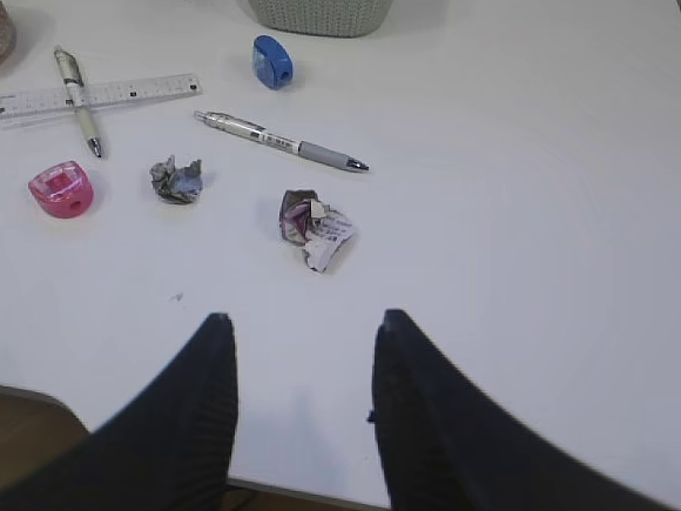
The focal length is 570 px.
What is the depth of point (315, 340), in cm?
35.5
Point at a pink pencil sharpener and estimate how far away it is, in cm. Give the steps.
Location: (63, 193)
Edges: (49, 168), (77, 214)
Apparent size = sqrt((77 - 49)^2 + (214 - 168)^2) = 54 px
Physical size ≈ 4.0 cm
Depth = focal length * physical size / apparent size = 570 * 4.0 / 54 = 42.2 cm
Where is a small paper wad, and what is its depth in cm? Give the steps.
Location: (311, 226)
Edges: (282, 205), (337, 249)
Apparent size = sqrt((337 - 282)^2 + (249 - 205)^2) = 70 px
Physical size ≈ 4.7 cm
Depth = focal length * physical size / apparent size = 570 * 4.7 / 70 = 38.3 cm
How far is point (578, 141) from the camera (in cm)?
46.0
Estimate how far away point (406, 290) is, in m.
0.376
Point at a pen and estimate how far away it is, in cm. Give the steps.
Location: (241, 128)
Edges: (195, 113), (367, 170)
Apparent size = sqrt((367 - 195)^2 + (170 - 113)^2) = 181 px
Physical size ≈ 15.0 cm
Depth = focal length * physical size / apparent size = 570 * 15.0 / 181 = 47.2 cm
